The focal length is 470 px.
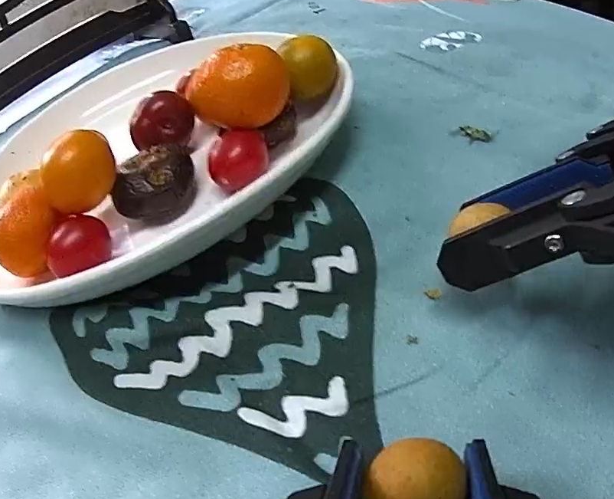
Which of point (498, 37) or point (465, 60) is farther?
point (498, 37)

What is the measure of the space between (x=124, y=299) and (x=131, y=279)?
0.060ft

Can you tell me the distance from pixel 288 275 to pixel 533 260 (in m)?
0.100

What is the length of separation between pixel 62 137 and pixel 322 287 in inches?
5.38

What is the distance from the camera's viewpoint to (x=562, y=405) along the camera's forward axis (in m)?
0.125

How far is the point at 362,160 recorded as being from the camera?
0.773 ft

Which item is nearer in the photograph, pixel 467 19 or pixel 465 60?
pixel 465 60

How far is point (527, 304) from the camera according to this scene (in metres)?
0.157

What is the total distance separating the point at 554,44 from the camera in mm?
321

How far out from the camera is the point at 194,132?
262 millimetres

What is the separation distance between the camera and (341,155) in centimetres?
24.4

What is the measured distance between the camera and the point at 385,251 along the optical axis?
0.190 m

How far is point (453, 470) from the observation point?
98 millimetres

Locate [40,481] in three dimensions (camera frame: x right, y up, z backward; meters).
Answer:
(-0.106, -0.078, -0.141)

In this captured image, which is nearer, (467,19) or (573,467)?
(573,467)

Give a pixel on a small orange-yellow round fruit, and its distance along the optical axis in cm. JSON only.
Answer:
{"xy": [413, 492], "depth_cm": 9.4}

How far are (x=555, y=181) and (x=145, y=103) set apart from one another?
0.695 ft

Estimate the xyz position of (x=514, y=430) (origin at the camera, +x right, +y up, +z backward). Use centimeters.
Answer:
(6.2, -5.4, -12.4)
